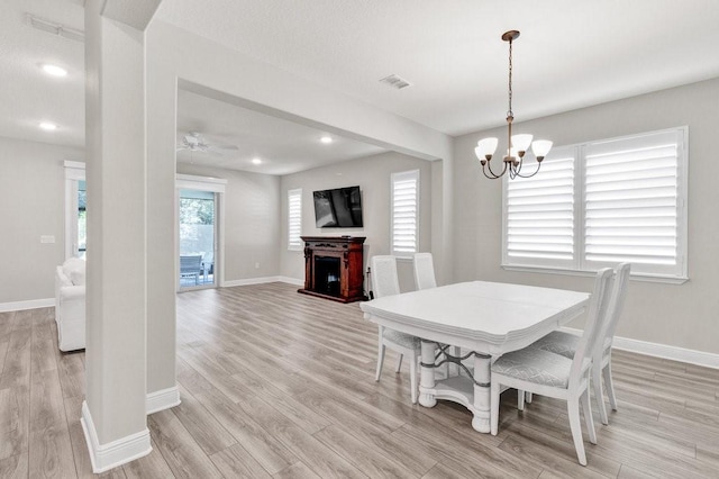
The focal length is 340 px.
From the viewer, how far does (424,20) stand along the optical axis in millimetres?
2381

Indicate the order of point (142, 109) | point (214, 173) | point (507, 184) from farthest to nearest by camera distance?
point (214, 173), point (507, 184), point (142, 109)

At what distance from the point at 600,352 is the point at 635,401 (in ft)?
2.59

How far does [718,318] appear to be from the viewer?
320 cm

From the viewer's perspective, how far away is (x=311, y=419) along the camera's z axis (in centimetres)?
227

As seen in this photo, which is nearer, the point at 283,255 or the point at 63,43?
the point at 63,43

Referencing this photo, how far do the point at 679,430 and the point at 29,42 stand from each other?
538cm

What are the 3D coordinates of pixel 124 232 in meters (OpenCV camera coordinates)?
(-1.24, -0.04, 1.79)

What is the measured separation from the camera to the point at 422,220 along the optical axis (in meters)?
5.59

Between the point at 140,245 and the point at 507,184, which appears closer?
the point at 140,245

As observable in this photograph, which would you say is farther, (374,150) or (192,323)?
(374,150)

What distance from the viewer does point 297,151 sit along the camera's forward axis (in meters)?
6.02

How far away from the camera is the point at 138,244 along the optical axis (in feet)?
6.02

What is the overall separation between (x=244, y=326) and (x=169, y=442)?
8.30 feet

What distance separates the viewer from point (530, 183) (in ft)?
14.1

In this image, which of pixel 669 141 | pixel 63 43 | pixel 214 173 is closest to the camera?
pixel 63 43

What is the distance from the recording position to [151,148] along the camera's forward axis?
2.28 metres

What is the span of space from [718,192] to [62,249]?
8.77 meters

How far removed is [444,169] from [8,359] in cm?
539

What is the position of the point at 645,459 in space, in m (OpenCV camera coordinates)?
(1.58, 1.21, 1.88)

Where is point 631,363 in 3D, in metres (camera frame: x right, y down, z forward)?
(2.63, 1.20, 3.29)

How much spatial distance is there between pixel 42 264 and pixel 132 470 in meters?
5.59

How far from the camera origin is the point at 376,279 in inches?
122
